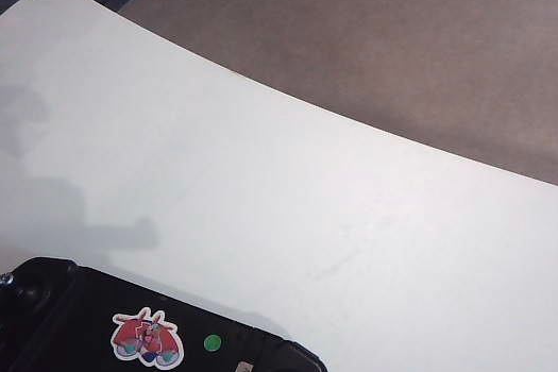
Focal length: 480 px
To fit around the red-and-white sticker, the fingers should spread three centimetres.
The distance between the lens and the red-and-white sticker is twenty-nine centimetres.
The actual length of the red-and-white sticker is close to four centimetres.
